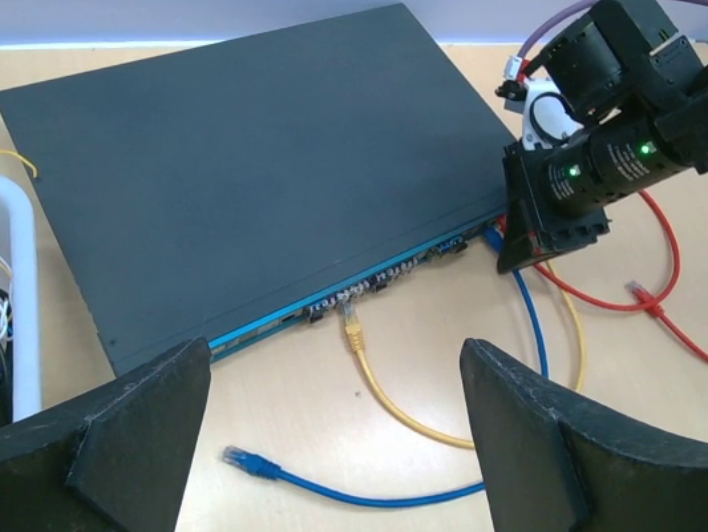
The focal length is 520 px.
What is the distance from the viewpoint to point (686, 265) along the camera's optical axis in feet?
1.89

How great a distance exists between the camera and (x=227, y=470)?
37.8 cm

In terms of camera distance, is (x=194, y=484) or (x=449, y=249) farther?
(x=449, y=249)

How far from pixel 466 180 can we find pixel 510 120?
16.9 cm

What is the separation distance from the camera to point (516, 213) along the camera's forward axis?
18.23 inches

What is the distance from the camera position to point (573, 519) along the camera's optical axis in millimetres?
73

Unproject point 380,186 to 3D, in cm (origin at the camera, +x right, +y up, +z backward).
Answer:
(2.4, 7.2, -47.8)

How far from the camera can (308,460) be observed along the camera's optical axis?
393 mm

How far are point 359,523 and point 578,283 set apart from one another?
12.75 inches

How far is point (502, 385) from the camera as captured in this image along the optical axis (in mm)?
109

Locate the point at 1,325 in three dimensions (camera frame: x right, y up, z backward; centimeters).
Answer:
(-20.5, -3.4, -29.9)

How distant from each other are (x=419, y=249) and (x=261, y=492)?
235mm

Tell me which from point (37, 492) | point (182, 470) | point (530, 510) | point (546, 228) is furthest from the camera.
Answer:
point (546, 228)

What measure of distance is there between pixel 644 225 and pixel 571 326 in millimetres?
182

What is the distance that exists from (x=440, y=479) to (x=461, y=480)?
1.8 cm

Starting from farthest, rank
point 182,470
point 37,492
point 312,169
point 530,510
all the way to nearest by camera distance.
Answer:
point 312,169 > point 182,470 > point 530,510 > point 37,492

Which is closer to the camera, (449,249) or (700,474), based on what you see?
(700,474)

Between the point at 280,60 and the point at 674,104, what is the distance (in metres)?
0.36

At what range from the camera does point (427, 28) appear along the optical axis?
0.65m

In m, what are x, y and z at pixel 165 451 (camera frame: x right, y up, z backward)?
(-0.042, -0.041, -0.113)

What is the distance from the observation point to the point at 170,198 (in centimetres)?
42.6

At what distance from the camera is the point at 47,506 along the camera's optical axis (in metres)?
0.07

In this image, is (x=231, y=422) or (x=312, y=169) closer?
(x=231, y=422)
